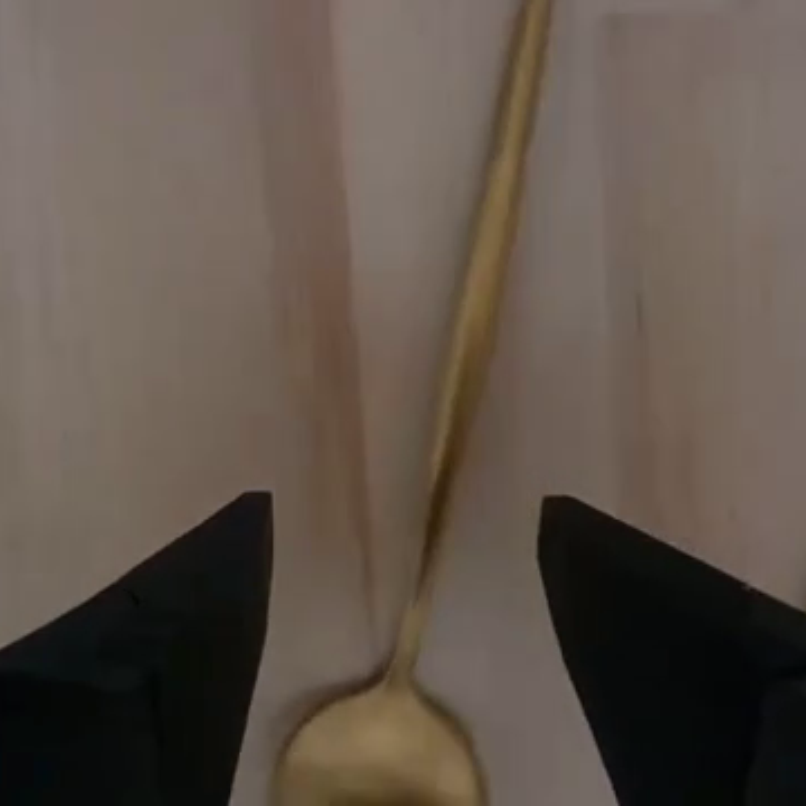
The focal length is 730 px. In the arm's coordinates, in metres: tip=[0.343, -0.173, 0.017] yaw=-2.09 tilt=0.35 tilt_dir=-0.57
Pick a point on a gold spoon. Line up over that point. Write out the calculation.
Gold spoon: at (448, 469)
Where the gripper would land: (408, 518)
Offset right in the image ≈ 0.008 m
Offset up in the image ≈ 0.009 m
Image right, in the arm's axes = (cos(yaw), sin(yaw)) = (cos(-2.09), sin(-2.09)) = (-0.496, -0.868)
Image up, in the arm's axes = (-sin(yaw), cos(yaw)) = (0.868, -0.496)
Move = offset right × image right + offset up × image up = 0.008 × (-0.496, -0.868) + 0.009 × (0.868, -0.496) = (0.004, -0.011) m
Goal = tip + move = (0.343, -0.173) + (0.004, -0.011) = (0.347, -0.184) m
Distance to move = √(0.004² + (-0.011)²) = 0.012 m
Lined up before moving (within 0.02 m)? 0.012 < 0.02, so yes
